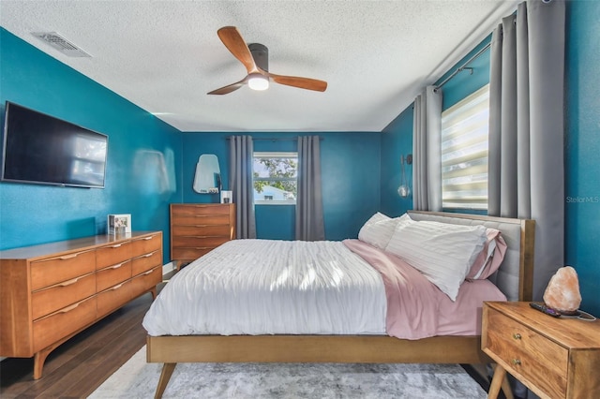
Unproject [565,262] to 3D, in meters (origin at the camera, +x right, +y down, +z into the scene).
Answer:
(1.47, 0.35, 1.40)

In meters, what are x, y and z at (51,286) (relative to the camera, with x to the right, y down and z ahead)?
(-1.68, 0.59, 1.72)

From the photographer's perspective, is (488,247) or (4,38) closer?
(488,247)

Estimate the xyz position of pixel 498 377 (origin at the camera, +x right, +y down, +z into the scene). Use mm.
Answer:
(995, 896, 1276)

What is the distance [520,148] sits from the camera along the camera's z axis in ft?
4.96

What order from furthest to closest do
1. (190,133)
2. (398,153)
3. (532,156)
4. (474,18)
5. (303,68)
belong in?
(190,133) → (398,153) → (303,68) → (474,18) → (532,156)

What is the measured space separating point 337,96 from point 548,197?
2288 millimetres

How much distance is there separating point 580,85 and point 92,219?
395 cm

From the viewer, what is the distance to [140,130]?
11.3ft

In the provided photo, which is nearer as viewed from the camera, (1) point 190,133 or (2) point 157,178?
(2) point 157,178

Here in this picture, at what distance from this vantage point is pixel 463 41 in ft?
6.59

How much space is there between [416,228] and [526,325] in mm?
973

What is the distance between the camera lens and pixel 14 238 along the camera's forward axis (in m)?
1.92

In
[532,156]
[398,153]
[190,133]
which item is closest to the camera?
[532,156]

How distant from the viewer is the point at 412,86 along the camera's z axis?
110 inches

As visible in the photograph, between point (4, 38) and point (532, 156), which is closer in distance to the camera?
point (532, 156)

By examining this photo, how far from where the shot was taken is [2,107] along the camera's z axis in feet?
6.10

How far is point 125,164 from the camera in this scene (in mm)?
3162

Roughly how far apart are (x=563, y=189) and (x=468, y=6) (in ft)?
4.17

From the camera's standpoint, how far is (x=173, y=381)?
1.60 metres

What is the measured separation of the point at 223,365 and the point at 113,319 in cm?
144

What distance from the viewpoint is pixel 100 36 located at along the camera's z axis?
6.35 ft

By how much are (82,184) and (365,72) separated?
2.95 meters
